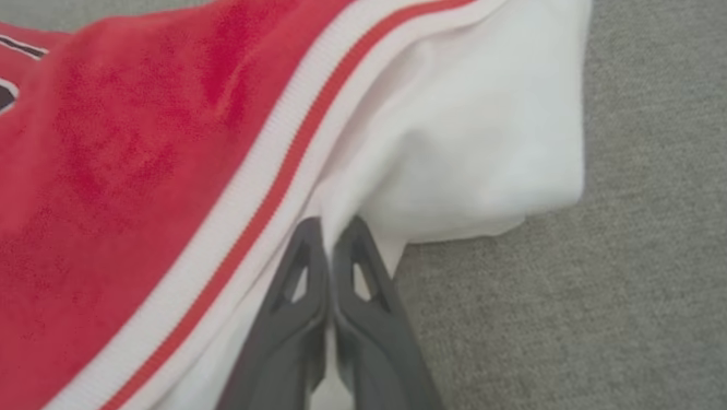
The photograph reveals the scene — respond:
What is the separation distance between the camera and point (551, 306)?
116 millimetres

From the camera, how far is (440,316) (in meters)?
0.118

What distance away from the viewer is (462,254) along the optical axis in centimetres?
12.6

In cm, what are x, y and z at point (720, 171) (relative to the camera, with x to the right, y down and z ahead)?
(8.7, -0.8, 13.0)

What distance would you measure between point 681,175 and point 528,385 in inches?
2.61

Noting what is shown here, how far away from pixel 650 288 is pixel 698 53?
0.081m

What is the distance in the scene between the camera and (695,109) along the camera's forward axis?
0.466 ft

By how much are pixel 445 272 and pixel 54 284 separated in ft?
0.287

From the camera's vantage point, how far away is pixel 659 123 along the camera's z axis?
0.141 metres

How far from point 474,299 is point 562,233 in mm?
27

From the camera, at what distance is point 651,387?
0.104m

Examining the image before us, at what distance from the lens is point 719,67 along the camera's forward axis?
5.90 inches

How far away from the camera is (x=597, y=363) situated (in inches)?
4.24

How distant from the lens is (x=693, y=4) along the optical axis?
16.7 centimetres

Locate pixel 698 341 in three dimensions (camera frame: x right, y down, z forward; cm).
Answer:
(6.8, 2.8, 10.8)

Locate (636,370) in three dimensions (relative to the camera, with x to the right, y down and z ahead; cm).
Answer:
(5.5, 3.3, 10.6)
